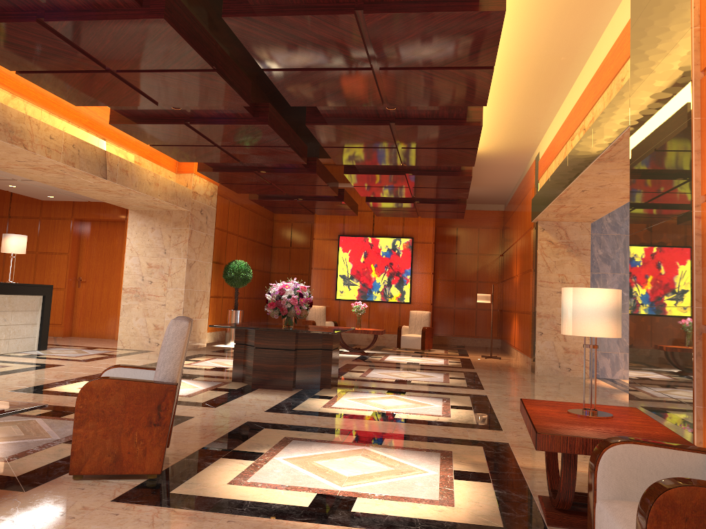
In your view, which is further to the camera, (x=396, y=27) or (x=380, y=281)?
(x=380, y=281)

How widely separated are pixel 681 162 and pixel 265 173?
25.3ft

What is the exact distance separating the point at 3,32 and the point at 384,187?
23.8ft

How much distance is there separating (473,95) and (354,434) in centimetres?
353

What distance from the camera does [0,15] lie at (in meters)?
5.07

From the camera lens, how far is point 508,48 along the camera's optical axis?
7.20m

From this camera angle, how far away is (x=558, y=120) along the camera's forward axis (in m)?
9.30

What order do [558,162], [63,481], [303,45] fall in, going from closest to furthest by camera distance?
[63,481] → [303,45] → [558,162]

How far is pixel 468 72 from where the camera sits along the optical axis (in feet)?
18.5

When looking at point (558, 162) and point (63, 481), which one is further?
point (558, 162)

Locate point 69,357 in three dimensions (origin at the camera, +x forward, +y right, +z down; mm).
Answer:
(9789, -4535, 1889)

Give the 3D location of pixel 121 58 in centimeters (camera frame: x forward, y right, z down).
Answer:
(572, -216, -170)

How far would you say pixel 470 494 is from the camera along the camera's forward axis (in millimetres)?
3696

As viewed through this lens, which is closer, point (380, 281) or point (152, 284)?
point (152, 284)

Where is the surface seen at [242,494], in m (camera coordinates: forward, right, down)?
(3.48, -0.63, 1.45)

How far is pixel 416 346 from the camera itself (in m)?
14.7

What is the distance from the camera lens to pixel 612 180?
741 centimetres

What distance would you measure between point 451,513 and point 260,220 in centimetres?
1475

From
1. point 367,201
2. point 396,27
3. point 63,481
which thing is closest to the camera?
point 63,481

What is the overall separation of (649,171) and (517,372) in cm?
691

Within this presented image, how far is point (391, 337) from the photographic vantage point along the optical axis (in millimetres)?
15906

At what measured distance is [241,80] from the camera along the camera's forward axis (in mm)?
6671

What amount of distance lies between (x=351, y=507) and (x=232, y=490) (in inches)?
28.3
